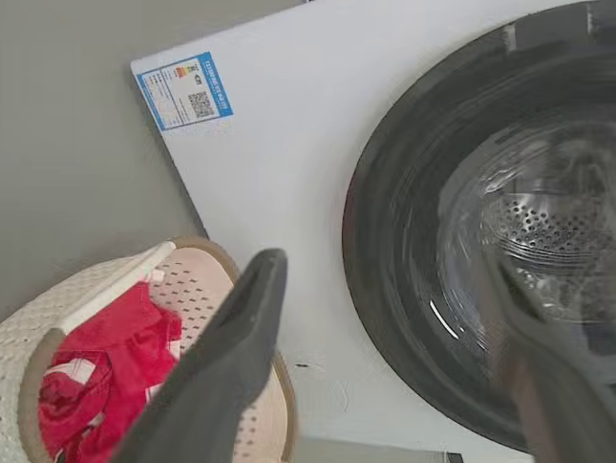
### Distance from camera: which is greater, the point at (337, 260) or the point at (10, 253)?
The point at (337, 260).

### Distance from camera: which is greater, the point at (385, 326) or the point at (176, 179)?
The point at (176, 179).

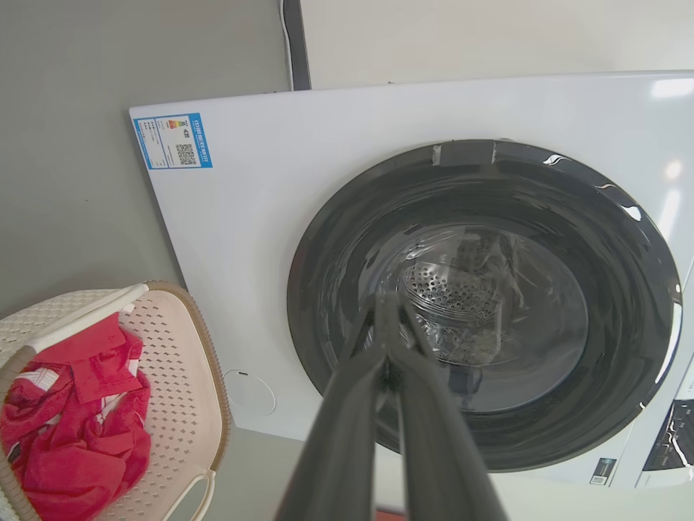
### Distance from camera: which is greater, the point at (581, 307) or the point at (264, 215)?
The point at (264, 215).

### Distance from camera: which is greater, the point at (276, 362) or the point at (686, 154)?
The point at (276, 362).

